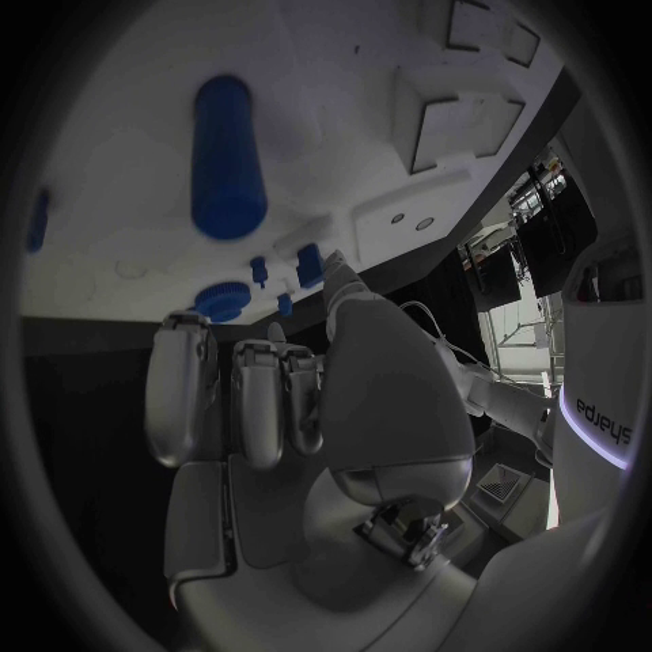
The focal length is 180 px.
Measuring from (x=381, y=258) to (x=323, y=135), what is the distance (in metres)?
0.202

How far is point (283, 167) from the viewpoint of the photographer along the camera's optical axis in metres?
0.078

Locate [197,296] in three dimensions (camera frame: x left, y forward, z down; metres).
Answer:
(0.124, 0.157, -0.023)

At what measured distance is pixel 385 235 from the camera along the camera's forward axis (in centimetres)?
17.6

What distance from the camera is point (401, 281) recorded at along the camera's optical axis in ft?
1.709

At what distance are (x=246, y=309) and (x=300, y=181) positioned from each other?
0.195 m

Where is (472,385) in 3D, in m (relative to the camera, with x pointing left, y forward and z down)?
(-0.391, 0.369, 0.124)

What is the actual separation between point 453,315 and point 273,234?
1515mm

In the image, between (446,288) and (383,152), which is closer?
(383,152)

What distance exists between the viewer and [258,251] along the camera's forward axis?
0.141m

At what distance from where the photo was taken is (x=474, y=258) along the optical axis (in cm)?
114.1

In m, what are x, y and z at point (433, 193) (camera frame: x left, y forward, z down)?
(-0.095, 0.122, -0.090)

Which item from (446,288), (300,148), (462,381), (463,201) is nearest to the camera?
(300,148)

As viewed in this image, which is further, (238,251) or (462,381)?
(462,381)

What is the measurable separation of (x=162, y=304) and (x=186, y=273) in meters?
0.054

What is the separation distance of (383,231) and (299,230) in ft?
0.284

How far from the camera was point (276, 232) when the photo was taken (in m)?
0.128

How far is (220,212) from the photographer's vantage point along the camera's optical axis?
0.030m

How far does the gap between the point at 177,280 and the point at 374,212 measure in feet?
0.547

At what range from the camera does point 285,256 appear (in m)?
0.150

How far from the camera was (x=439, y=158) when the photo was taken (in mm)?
70

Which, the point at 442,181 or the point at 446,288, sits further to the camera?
the point at 446,288

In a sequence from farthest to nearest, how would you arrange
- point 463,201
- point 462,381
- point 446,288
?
point 446,288 → point 462,381 → point 463,201
